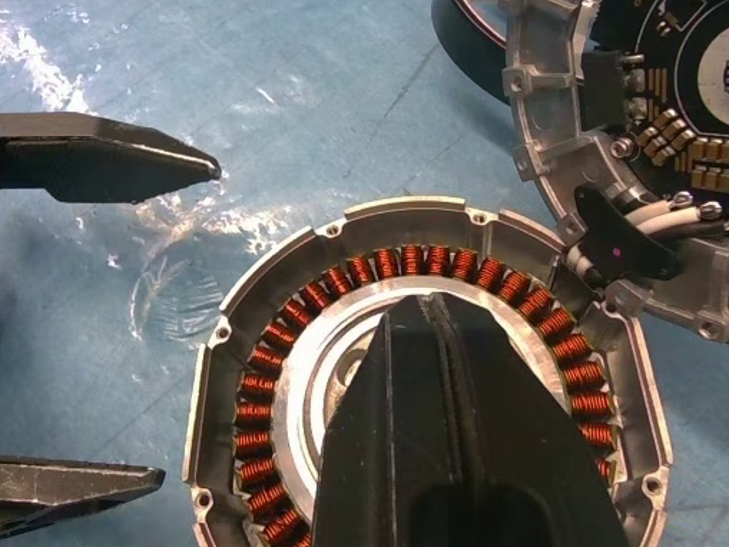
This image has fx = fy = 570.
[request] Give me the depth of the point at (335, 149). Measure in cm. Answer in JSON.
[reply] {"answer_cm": 18.7}
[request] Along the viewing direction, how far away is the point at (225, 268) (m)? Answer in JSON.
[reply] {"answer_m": 0.173}
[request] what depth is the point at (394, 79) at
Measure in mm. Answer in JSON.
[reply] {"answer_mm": 197}
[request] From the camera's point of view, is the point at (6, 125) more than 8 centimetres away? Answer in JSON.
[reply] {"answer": true}
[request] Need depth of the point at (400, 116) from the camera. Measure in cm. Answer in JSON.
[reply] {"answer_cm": 18.9}
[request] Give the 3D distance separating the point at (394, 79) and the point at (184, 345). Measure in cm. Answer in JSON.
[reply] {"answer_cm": 11.4}
